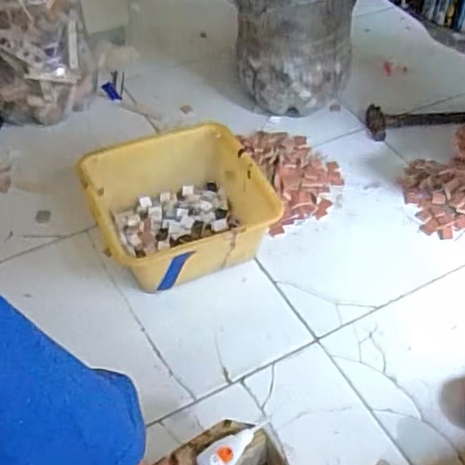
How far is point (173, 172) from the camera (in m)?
0.975
